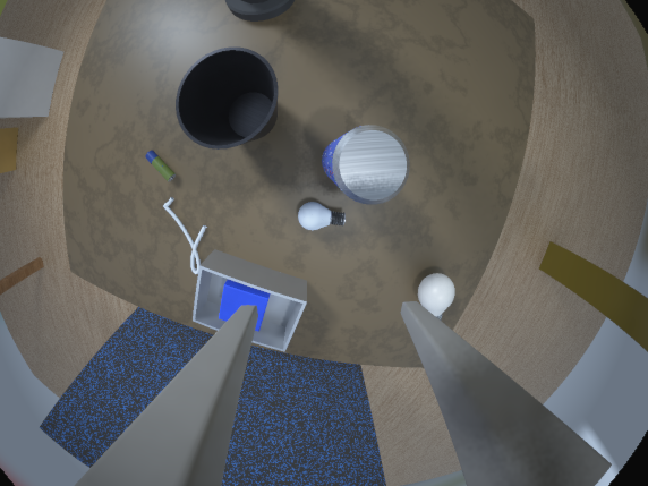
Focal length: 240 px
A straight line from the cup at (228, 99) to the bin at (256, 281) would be 21.2 centimeters long.
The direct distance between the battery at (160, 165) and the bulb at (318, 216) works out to 20.9 centimeters.
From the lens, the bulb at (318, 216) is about 26.2 centimeters away.
